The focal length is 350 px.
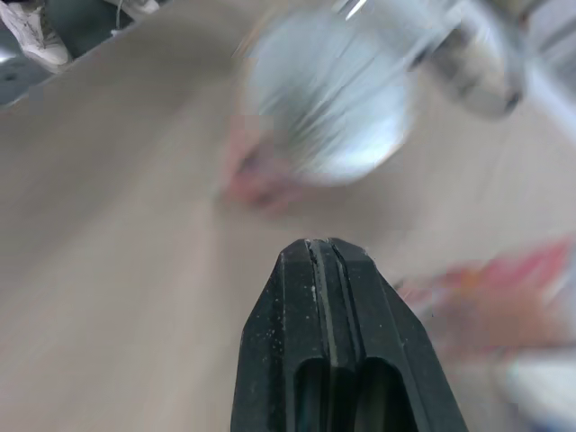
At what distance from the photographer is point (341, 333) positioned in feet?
0.20

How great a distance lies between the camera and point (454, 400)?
0.06 m

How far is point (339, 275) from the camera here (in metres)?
0.07

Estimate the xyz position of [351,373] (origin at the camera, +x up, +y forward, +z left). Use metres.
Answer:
(-0.026, 0.058, -0.010)

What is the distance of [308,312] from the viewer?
0.210 feet

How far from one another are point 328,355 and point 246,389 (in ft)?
0.05

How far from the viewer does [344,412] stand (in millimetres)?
61

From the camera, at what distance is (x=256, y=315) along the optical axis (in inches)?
2.60

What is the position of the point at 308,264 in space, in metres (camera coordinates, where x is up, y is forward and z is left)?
(-0.010, 0.076, -0.004)

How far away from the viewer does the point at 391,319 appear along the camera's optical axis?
64 millimetres

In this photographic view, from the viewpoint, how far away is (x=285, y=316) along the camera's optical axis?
6.3 centimetres

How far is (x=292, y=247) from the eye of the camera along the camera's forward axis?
0.09m

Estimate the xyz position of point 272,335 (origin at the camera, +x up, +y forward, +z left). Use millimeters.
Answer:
(-21, 63, 3)
